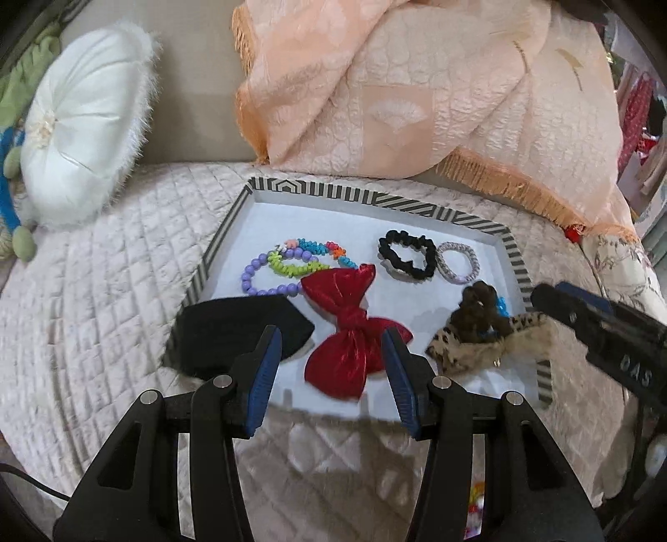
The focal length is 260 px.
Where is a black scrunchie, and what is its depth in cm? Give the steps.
Pixel: (417, 243)
Edge pixels: (383, 237), (436, 266)
Span in pixels = √((436 − 383)² + (266 − 237)²) = 60 px
True span ≈ 6.4 cm
Distance from the camera = focal length × true span ÷ span in pixels = 260 × 6.4 ÷ 60 = 27.7 cm
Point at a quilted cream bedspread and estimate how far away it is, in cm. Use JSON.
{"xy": [304, 456], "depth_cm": 15.2}
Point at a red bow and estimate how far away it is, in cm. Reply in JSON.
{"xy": [339, 365], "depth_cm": 17.8}
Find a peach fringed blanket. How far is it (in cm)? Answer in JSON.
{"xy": [496, 93], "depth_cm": 22.1}
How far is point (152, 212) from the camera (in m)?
0.291
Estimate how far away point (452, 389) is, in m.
0.071
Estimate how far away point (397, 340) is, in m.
0.104
